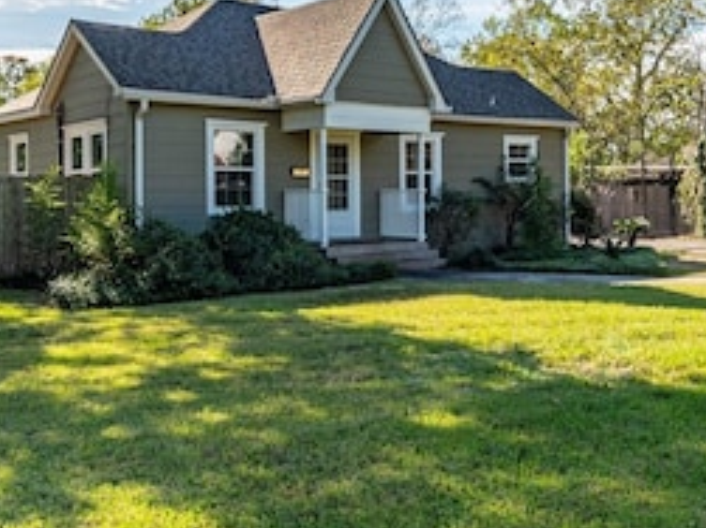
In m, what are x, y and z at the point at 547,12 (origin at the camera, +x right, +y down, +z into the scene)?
(7.08, -9.20, 30.77)

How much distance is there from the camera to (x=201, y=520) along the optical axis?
3882 millimetres

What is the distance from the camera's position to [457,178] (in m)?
18.1

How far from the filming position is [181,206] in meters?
14.5

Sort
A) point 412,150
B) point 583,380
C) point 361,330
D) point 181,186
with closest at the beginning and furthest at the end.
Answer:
point 583,380 < point 361,330 < point 181,186 < point 412,150

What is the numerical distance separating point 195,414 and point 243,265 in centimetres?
754

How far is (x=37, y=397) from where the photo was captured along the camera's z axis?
20.8ft

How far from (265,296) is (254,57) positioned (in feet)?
20.1

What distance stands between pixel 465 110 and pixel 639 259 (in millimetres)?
4629

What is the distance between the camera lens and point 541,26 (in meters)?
32.6

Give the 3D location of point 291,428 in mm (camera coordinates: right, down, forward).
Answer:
(-359, 960, 5313)

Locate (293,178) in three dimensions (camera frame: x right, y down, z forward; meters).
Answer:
(-1.05, -1.60, 15.82)

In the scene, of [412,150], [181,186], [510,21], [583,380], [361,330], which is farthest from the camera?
[510,21]

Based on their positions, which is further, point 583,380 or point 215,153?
point 215,153

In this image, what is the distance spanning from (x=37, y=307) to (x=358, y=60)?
23.1 ft

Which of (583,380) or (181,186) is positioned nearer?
(583,380)

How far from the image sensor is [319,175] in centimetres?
1535

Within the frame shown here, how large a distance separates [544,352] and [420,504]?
3.58m

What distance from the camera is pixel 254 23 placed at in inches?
701

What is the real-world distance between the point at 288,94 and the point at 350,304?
5.57 meters

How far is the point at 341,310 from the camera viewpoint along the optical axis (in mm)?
10370

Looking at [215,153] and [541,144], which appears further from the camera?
[541,144]

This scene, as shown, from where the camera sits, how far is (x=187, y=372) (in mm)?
7077
